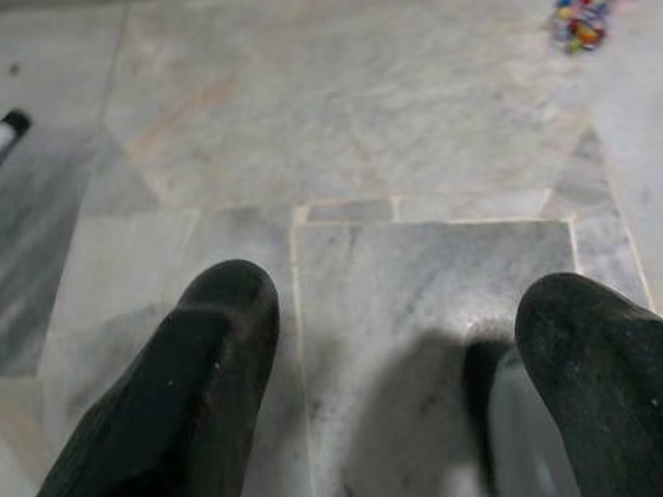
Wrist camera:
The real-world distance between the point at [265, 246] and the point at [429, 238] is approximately 19.6 cm.
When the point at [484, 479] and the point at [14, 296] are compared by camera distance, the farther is the point at [14, 296].
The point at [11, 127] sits 74.3 cm from the camera.
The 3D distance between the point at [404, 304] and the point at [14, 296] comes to 48.9 cm.
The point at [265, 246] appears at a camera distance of 68.8 cm.
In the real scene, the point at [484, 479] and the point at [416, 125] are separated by 41.3 cm, point to point.
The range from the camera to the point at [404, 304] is 65.0 cm.
